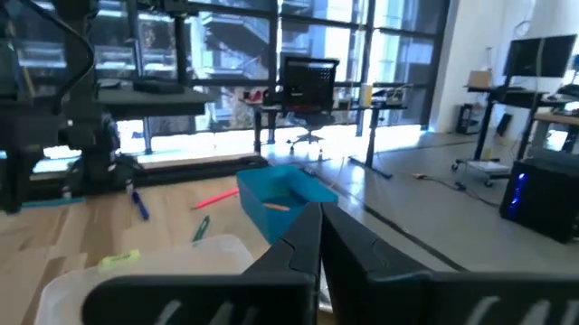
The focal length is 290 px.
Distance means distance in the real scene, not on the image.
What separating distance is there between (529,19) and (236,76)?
4.301m

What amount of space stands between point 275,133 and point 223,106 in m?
0.697

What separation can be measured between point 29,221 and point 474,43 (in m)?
5.654

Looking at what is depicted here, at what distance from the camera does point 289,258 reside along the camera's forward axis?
2.49 inches

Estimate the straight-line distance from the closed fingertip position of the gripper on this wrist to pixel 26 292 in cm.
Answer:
42.1

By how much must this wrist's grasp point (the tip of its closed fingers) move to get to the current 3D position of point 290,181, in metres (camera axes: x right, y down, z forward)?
(-0.020, 0.023, 0.523)

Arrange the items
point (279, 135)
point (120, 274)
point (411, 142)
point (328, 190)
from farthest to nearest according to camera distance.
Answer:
1. point (411, 142)
2. point (279, 135)
3. point (328, 190)
4. point (120, 274)

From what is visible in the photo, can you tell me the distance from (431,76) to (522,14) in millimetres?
1472

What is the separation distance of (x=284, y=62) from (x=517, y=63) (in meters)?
2.227

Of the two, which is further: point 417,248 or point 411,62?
point 411,62

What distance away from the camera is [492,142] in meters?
3.913

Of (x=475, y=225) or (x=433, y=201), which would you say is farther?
(x=433, y=201)

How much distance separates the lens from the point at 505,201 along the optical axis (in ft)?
7.851

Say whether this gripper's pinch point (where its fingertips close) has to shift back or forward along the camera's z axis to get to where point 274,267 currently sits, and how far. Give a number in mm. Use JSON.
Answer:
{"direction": "back", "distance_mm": 50}

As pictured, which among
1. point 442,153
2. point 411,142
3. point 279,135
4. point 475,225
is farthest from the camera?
point 411,142

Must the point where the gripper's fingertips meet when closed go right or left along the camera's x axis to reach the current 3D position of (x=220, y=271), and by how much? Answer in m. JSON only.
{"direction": "left", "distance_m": 0.104}

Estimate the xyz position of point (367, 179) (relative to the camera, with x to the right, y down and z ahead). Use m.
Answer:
(0.753, 0.172, 3.054)

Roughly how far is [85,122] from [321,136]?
10.618 ft

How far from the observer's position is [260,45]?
3496 mm

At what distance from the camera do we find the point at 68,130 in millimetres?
538

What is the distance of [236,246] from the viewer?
355 millimetres

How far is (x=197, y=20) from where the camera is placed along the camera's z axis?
3181mm

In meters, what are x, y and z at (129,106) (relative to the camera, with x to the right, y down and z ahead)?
(-0.524, -0.177, 0.922)

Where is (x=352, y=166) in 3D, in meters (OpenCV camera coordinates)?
(0.659, 0.045, 3.396)

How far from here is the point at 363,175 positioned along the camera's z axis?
3130mm

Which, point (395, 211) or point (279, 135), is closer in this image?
point (395, 211)

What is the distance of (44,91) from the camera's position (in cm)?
271.2
